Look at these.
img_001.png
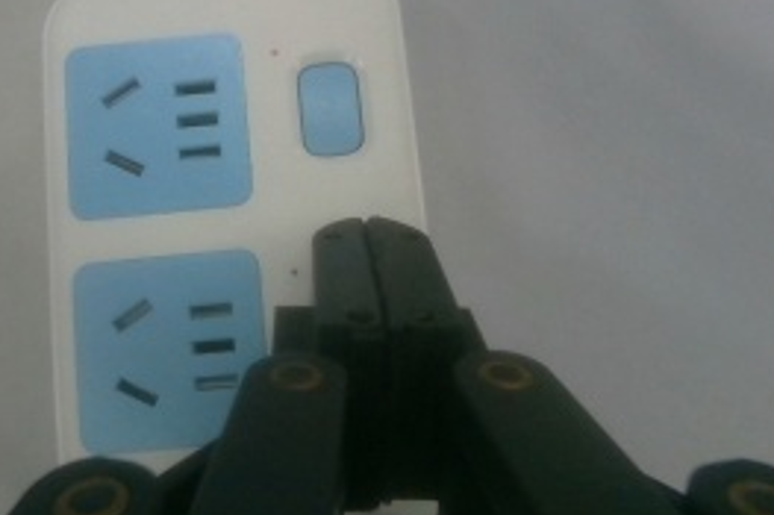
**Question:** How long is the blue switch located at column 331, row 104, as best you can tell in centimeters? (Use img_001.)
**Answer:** My estimate is 1.8 centimeters.

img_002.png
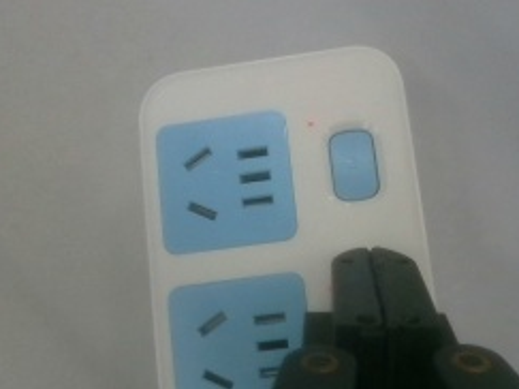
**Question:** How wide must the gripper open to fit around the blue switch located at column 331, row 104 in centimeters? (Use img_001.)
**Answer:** Maybe 1.1 centimeters.

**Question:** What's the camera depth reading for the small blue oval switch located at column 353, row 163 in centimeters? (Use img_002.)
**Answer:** That's 11.6 centimeters.

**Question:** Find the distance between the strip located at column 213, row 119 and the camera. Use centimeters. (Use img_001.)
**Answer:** Its depth is about 12.0 centimeters.

